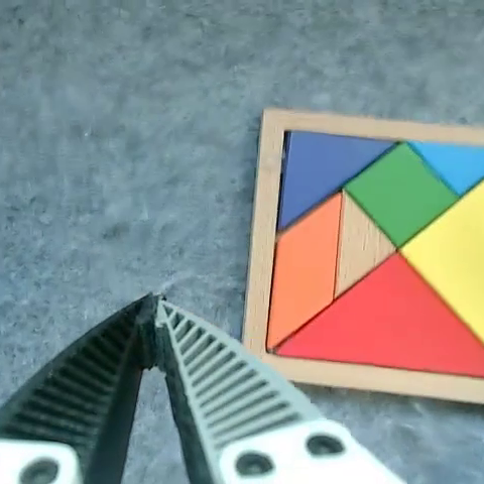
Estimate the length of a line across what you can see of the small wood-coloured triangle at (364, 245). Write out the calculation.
Physical span ≈ 2.4 cm
Endpoints: (339, 243), (395, 248)
Apparent span = sqrt((395 - 339)^2 + (248 - 243)^2) = 56 px
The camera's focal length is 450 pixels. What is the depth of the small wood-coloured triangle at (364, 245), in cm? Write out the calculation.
Depth = focal length * physical span / apparent span = 450 * 2.4 / 56 = 19.3 cm
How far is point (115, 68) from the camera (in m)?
0.227
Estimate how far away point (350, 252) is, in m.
0.198
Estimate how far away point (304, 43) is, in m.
0.226
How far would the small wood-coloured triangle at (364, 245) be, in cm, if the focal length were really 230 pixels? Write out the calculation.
Depth = focal length * physical span / apparent span = 230 * 2.4 / 56 = 9.9 cm
